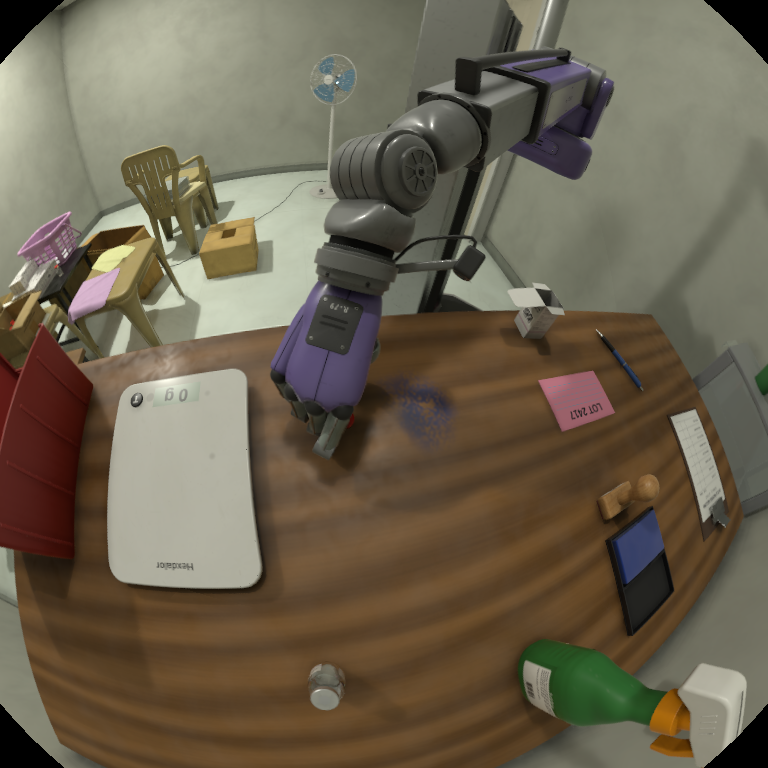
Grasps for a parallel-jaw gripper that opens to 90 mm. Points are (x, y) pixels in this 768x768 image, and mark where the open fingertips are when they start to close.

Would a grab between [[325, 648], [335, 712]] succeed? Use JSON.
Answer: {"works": true}

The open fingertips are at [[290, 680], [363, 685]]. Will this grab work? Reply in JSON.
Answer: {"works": true}

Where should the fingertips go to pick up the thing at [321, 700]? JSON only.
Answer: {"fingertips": [[295, 676], [358, 685]]}

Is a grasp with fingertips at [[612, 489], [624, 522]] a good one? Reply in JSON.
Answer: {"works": false, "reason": "misses"}

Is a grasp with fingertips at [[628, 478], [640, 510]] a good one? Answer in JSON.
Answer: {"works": true}

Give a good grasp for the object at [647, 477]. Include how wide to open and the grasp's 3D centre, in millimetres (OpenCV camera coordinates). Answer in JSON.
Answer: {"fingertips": [[630, 472], [643, 511]], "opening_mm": 52, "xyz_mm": [292, 125, 244]}

